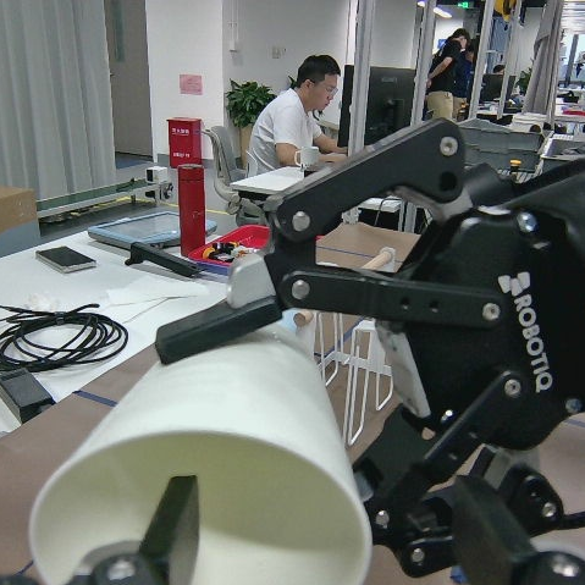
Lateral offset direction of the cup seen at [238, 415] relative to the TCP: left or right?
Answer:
Left.
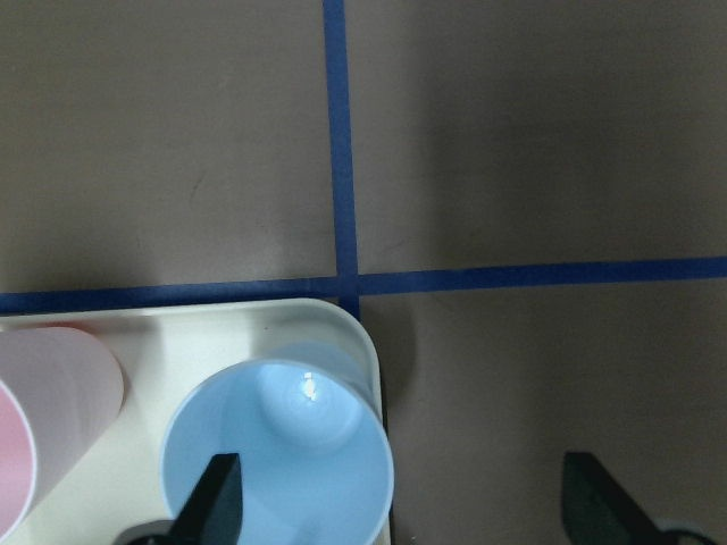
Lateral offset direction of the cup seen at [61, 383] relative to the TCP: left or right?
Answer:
Left.
